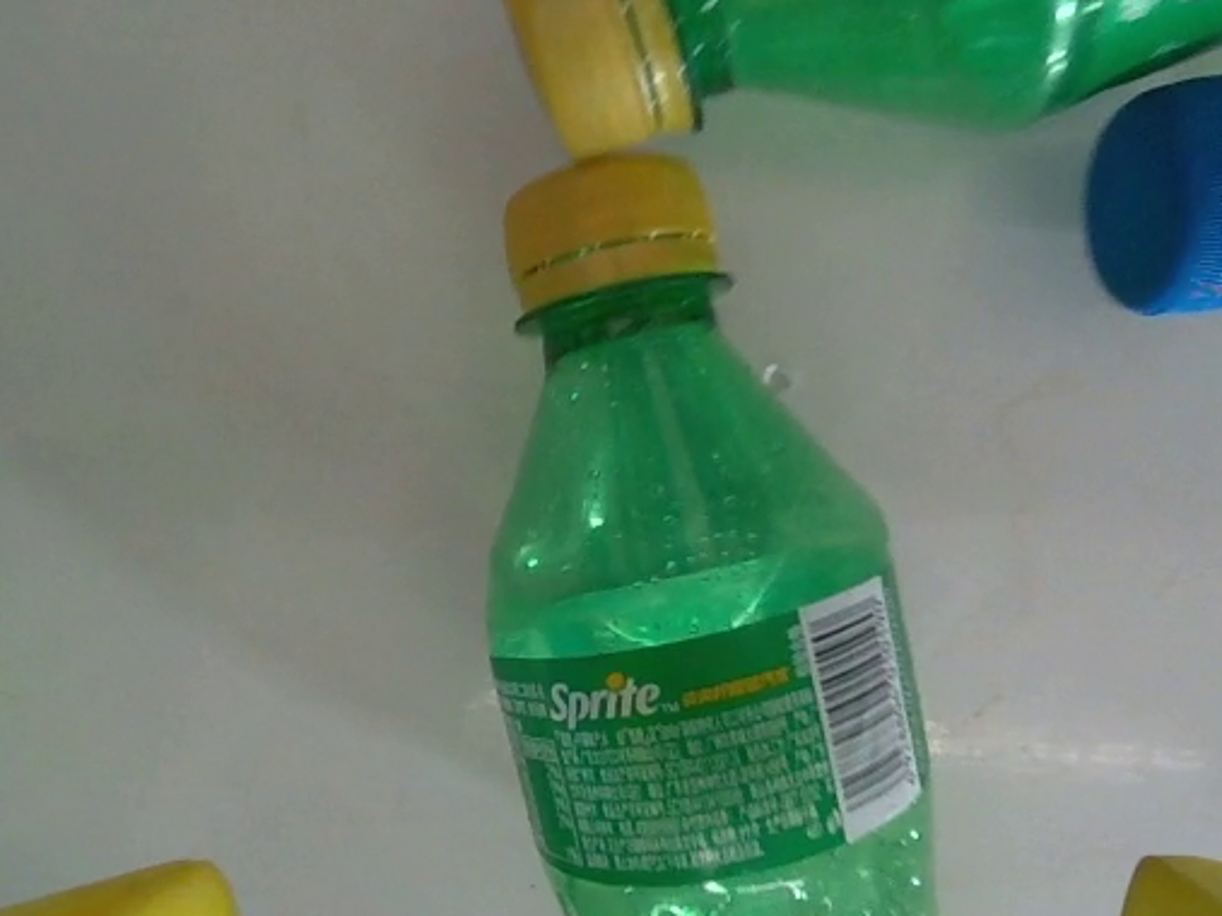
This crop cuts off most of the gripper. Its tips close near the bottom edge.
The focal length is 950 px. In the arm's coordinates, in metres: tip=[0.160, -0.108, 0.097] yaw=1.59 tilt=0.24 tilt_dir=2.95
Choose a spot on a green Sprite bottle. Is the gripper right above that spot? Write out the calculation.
Green Sprite bottle: at (709, 750)
Going straight down, the gripper lands at: (666, 799)
Error right in the picture: about 0.006 m
Error up in the picture: about 0.006 m
Picture right, in the arm's axes = (cos(yaw), sin(yaw)) = (cos(1.59), sin(1.59)) = (-0.019, 1.000)
Picture up, in the arm's axes = (-sin(yaw), cos(yaw)) = (-1.000, -0.019)
Move = error right * picture right + error up * picture up = 0.006 * (-0.019, 1.000) + 0.006 * (-1.000, -0.019) = (-0.006, 0.006) m
Goal = tip + move = (0.160, -0.108) + (-0.006, 0.006) = (0.154, -0.102) m
Length of the move = sqrt((-0.006)^2 + 0.006^2) = 0.008 m
Lined up (within 0.02 m)? 0.008 < 0.02, so yes
